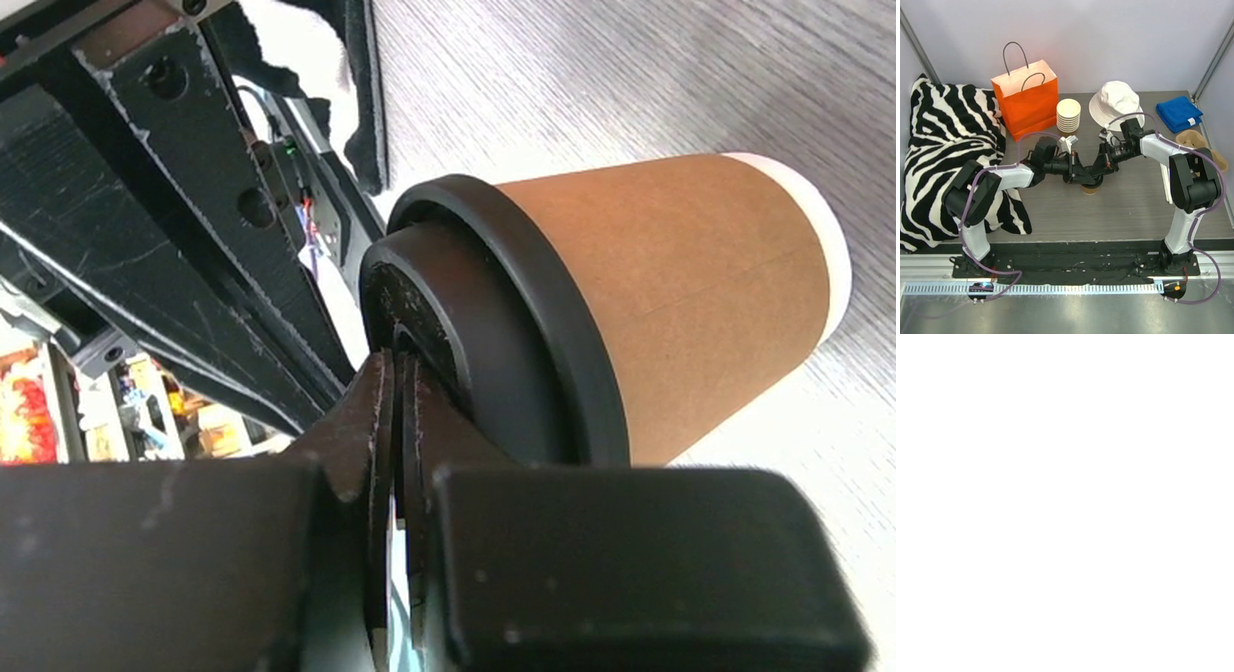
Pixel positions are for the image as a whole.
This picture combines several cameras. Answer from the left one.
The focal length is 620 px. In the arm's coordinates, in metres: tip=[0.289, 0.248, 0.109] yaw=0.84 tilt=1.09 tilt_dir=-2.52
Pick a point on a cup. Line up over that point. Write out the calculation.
Cup: pixel (682, 296)
Where the gripper would land: (707, 253)
Gap right in the picture: about 0.036 m, ignoring height (the point only appears left of the landing spot because of the viewpoint)
Gap up in the picture: about 0.032 m, ignoring height (the point only appears below the landing spot because of the viewpoint)
Picture right, in the arm's axes = (cos(yaw), sin(yaw)) = (cos(0.84), sin(0.84)) = (0.667, 0.745)
Picture up, in the arm's axes = (-sin(yaw), cos(yaw)) = (-0.745, 0.667)
Move = gap right * picture right + gap up * picture up = 0.036 * (0.667, 0.745) + 0.032 * (-0.745, 0.667) = (0.000, 0.048) m
New position = tip + move = (0.289, 0.248) + (0.000, 0.048) = (0.289, 0.296) m
Distance to move = sqrt(0.000^2 + 0.048^2) = 0.048 m
Lined up to begin with (within 0.02 m)? 0.048 >= 0.02, so no
